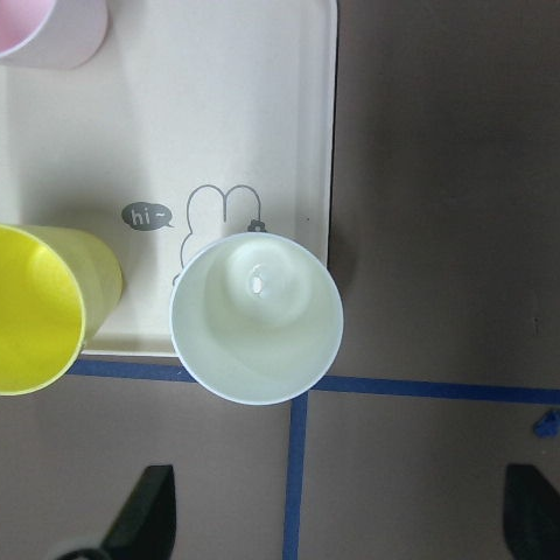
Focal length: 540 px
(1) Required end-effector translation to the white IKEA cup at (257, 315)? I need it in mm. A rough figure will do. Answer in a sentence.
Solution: The three-part move needed to put the fingertips on the white IKEA cup at (257, 315) is 41mm left, 19mm up and 165mm forward.
